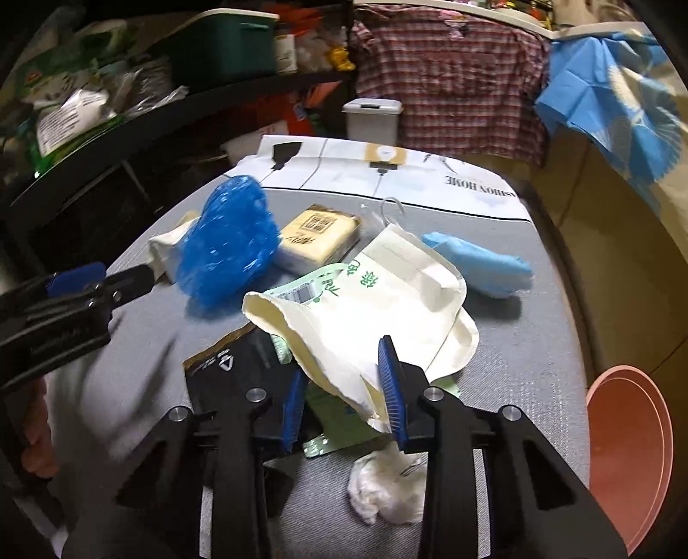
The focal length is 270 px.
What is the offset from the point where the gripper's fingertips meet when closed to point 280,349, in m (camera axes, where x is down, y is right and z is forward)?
(0.006, -0.041, 0.030)

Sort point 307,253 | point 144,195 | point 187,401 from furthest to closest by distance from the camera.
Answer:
point 144,195
point 307,253
point 187,401

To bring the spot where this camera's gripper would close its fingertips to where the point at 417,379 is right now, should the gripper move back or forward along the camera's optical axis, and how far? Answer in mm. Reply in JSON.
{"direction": "back", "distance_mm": 42}

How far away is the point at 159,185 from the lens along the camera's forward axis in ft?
1.33

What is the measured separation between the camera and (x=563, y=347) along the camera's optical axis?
144mm

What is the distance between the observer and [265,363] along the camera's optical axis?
150 mm

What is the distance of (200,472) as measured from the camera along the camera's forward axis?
5.6cm

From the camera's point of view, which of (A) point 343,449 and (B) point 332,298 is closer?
(A) point 343,449

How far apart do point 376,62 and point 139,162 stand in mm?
919

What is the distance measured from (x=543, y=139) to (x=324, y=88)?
0.85 m

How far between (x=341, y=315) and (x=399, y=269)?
49mm

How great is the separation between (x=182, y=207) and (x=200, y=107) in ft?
0.53

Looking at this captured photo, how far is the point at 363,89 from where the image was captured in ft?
2.84

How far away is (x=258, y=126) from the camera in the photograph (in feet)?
1.74

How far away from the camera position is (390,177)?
1.094 feet

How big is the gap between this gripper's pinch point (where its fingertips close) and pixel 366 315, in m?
0.03

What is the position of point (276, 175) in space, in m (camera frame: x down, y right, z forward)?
(-0.156, -0.099, 0.357)

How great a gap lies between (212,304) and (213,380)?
0.06 m

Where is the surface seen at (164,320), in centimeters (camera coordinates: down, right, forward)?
(3.2, -14.8, 18.1)

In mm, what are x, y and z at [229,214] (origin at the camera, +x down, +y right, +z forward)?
(-45, -76, 162)

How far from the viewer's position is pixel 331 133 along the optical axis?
96.3 cm

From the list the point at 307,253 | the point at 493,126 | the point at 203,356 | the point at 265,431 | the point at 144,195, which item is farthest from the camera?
the point at 493,126

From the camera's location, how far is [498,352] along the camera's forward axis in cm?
15.4

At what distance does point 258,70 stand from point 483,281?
580mm

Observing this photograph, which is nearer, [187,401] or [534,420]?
[534,420]

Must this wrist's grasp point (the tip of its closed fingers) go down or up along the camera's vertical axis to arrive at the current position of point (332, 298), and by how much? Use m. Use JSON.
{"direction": "up", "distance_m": 0.026}

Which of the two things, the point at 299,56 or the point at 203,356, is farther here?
the point at 299,56
